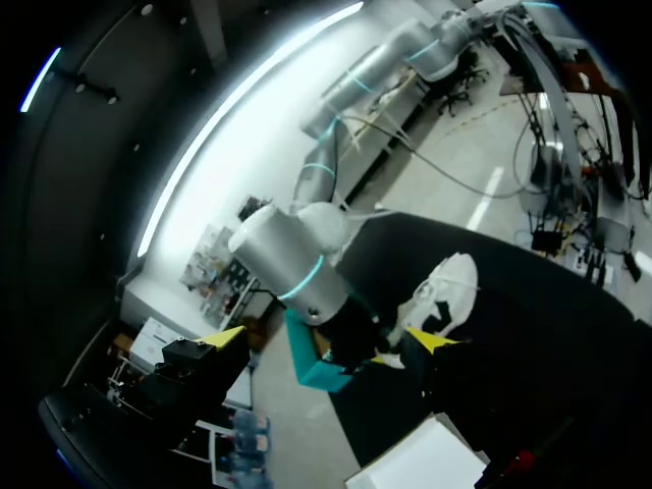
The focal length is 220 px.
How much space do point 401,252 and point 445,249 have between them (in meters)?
0.191

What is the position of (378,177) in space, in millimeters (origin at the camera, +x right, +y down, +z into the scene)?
(812, -1125, 3157)

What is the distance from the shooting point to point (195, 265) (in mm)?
3066

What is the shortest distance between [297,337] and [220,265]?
280.5 centimetres

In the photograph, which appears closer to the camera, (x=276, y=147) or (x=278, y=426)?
(x=278, y=426)

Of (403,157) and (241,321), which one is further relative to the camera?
(241,321)

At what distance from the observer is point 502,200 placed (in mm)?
1181

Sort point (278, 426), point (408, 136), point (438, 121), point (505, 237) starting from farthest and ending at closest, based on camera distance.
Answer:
point (408, 136), point (438, 121), point (278, 426), point (505, 237)

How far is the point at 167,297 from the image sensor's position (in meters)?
2.876

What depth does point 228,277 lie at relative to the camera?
9.355 ft

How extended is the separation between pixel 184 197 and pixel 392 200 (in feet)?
9.854

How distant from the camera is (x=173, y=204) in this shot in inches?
106.67

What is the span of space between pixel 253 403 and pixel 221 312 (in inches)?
62.18

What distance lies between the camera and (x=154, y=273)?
291.4cm

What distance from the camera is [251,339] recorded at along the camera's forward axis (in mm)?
3080

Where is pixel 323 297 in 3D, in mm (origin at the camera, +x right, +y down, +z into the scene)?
(-4, 69, 307)

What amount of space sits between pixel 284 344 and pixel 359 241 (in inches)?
87.00

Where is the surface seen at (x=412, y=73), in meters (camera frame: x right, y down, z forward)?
(1.427, -2.933, 2.469)

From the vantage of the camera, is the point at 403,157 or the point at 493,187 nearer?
the point at 493,187

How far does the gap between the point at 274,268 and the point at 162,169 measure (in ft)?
10.457

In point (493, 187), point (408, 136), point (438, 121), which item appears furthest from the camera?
point (408, 136)

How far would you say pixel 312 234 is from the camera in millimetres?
328

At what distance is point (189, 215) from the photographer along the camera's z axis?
2.828 m
